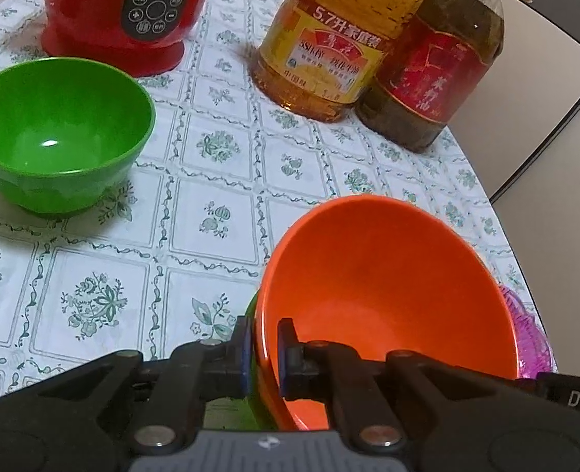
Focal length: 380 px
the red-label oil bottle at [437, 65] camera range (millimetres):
487
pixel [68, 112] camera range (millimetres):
288
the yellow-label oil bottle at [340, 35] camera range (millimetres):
438
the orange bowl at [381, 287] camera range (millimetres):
226
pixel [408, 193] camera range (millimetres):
502
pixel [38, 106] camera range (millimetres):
268
